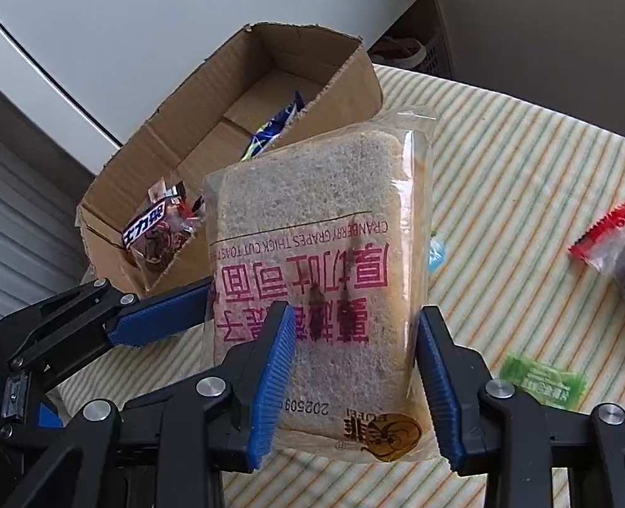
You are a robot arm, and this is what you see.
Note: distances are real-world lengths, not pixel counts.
**What distance separates point (256,399) from point (309,293)?**
Best guess: 4.7 centimeters.

**How far is point (319,216) from me, looking through this camera?**
It's about 12.5 centimeters away.

**How far is point (496,74) from me, looking through this camera?**
About 69.6 centimeters from the camera.

**Which is closest to the camera between point (256,399) and point (450,32)?**
Point (256,399).

**At what distance from the camera does point (126,189) appear?**
That's 34.8 centimeters.

**At what distance from the camera does point (309,293) appear?**
Close to 12.1 centimeters.

